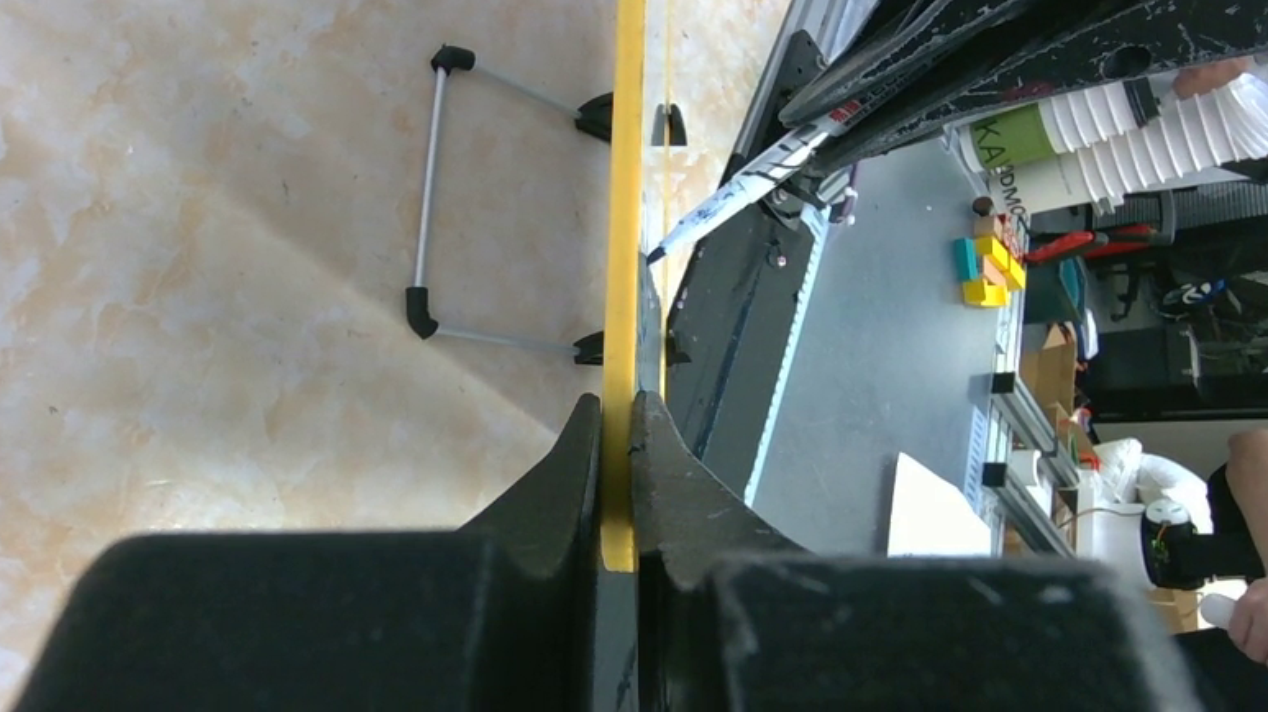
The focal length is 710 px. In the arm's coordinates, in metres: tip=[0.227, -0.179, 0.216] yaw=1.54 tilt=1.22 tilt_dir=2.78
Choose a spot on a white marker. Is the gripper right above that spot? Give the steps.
White marker: pixel (789, 153)
Going straight down, the gripper lands at: (300, 446)
Gap right in the image ≈ 0.065 m
Gap up in the image ≈ 0.079 m
Image right, in the arm's axes = (cos(yaw), sin(yaw)) = (cos(1.54), sin(1.54)) = (0.031, 1.000)
Image up, in the arm's axes = (-sin(yaw), cos(yaw)) = (-1.000, 0.031)
Move = gap right * image right + gap up * image up = 0.065 * (0.031, 1.000) + 0.079 * (-1.000, 0.031) = (-0.077, 0.067) m
Target = tip + move = (0.227, -0.179) + (-0.077, 0.067) = (0.150, -0.112) m
Length of the move = sqrt((-0.077)^2 + 0.067^2) = 0.102 m
Lined up (within 0.02 m)? 0.102 >= 0.02, so no
